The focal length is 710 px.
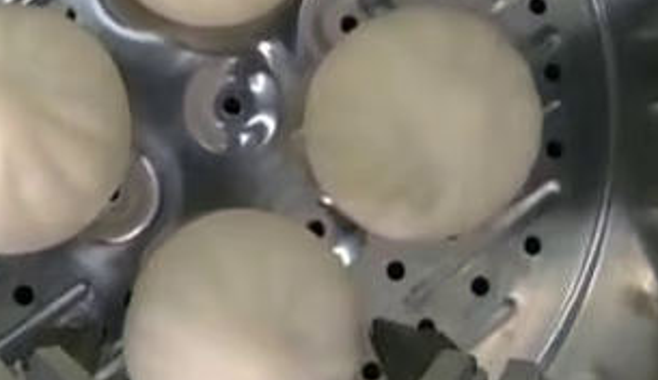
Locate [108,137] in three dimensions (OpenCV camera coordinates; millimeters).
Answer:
(-64, -15, 197)

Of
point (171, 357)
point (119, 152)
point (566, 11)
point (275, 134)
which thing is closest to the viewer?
point (119, 152)

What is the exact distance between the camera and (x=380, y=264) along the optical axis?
0.254 meters

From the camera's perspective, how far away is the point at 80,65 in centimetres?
19.2

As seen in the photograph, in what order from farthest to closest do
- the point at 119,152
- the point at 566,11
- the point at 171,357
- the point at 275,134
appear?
the point at 566,11 → the point at 275,134 → the point at 171,357 → the point at 119,152

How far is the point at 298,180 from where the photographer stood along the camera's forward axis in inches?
9.72

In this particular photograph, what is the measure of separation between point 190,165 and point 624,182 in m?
0.149

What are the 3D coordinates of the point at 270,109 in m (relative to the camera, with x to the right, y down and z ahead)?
(-0.021, -0.028, 0.244)

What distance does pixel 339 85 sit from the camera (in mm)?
222

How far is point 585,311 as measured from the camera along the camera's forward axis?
0.846 feet

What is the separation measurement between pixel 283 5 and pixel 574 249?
13.4 centimetres

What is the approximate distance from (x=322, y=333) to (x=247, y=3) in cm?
10.8

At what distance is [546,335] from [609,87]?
9.0 centimetres

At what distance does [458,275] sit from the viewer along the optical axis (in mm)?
261

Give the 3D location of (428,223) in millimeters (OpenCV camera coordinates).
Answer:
(29, 10, 226)

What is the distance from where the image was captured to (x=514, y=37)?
10.43 inches

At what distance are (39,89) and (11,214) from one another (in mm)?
36

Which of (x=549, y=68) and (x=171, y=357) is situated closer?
(x=171, y=357)

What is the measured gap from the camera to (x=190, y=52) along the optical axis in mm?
238

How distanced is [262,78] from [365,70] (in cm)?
4.2

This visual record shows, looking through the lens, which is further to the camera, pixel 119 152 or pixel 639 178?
pixel 639 178

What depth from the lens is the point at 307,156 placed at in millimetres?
235

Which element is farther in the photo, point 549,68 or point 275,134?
point 549,68
